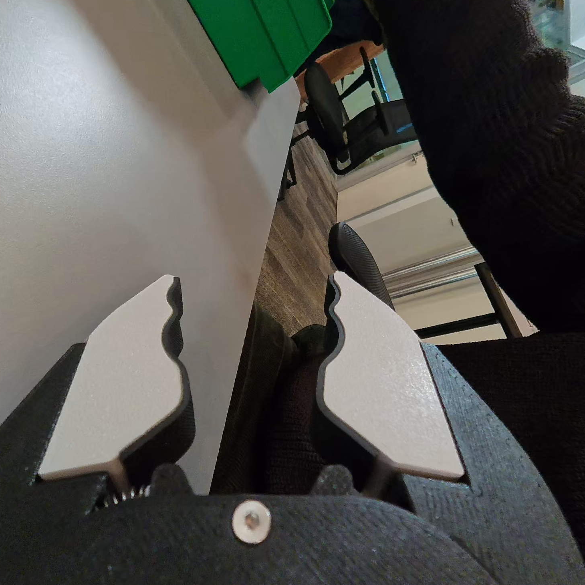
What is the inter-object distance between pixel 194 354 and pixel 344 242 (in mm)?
247

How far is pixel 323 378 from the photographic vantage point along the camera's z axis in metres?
0.080

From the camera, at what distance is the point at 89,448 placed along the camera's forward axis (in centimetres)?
5.9

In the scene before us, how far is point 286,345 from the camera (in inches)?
14.98

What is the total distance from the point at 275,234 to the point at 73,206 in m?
1.986

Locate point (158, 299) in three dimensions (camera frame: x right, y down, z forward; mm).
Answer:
(-46, 3, 104)

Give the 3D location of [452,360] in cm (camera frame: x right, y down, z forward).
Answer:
(14.2, 6.3, 31.1)

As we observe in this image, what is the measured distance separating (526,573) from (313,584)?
0.032 meters

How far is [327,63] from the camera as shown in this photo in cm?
244.9

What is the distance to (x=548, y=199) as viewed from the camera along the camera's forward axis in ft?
1.002

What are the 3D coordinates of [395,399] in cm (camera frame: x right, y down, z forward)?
(2.3, 2.5, 7.6)

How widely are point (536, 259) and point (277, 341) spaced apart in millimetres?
253

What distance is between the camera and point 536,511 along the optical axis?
0.058 metres

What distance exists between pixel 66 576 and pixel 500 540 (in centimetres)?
6.5

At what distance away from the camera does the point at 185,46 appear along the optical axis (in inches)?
10.18

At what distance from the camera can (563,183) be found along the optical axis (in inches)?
11.82

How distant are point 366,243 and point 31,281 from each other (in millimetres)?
3329

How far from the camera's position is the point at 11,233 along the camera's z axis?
0.343 feet
